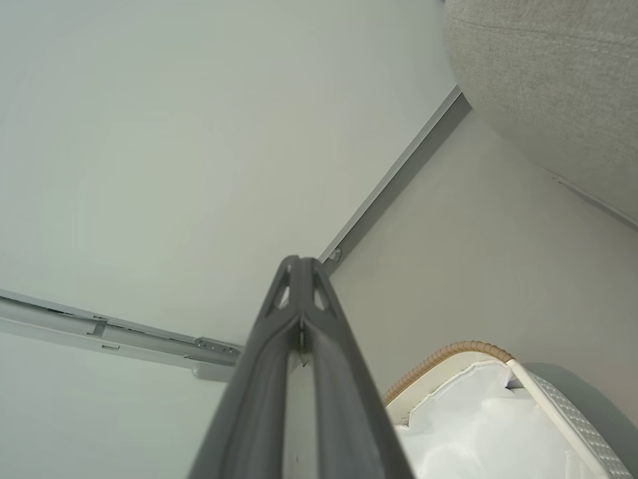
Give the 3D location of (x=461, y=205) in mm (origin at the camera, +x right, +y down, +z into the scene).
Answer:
(258, -61, 628)

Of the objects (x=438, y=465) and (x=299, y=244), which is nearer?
(x=438, y=465)

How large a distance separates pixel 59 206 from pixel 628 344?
2.896ft

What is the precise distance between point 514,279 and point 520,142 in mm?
223

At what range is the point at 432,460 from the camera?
17.46 inches

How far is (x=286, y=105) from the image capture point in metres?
0.59

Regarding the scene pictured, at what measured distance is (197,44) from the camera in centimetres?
50.3

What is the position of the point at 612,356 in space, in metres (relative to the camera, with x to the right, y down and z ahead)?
(0.325, 0.129, 0.385)

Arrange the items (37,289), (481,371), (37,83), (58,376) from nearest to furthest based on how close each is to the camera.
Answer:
1. (481,371)
2. (37,83)
3. (58,376)
4. (37,289)

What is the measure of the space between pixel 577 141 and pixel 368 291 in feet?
1.77

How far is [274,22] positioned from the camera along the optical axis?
1.678 feet

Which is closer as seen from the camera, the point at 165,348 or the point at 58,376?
the point at 58,376

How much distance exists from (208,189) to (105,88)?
24.2cm

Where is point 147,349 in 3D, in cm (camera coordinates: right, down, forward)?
(-40.4, 26.0, 75.1)

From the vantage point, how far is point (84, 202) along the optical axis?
0.60 meters

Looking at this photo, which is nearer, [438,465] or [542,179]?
[438,465]

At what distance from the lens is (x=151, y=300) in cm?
78.4

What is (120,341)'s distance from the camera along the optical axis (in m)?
0.72

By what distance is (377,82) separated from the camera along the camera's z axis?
600mm

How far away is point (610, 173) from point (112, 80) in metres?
0.63

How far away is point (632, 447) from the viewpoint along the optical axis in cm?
34.2

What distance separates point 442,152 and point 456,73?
0.36 metres

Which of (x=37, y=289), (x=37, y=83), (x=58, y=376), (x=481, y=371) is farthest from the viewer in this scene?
(x=37, y=289)
